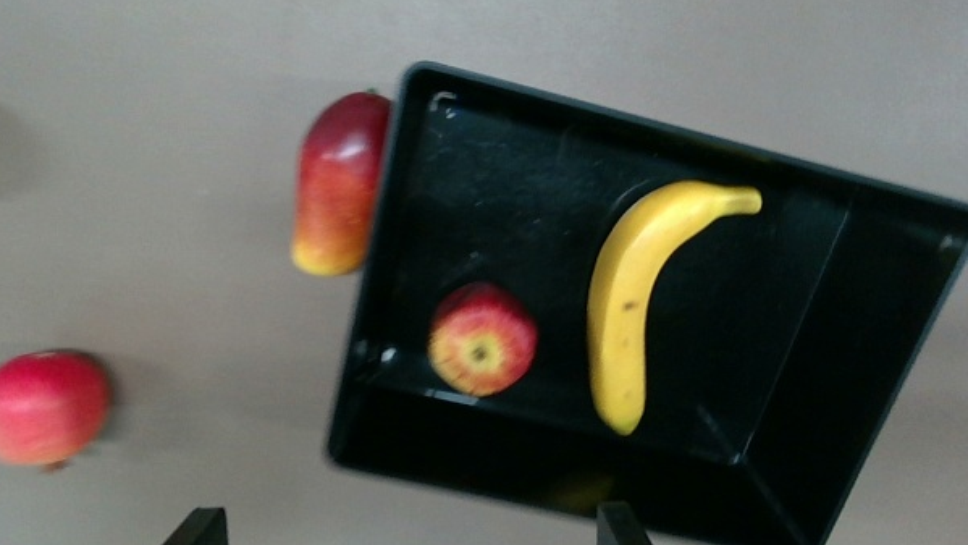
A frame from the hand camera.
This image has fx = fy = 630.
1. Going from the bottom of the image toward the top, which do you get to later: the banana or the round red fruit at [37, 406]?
the banana
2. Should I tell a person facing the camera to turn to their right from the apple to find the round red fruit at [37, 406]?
yes
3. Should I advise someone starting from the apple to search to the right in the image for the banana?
yes
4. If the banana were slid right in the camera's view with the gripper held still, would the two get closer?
no
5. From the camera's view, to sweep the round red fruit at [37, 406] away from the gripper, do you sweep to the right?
no
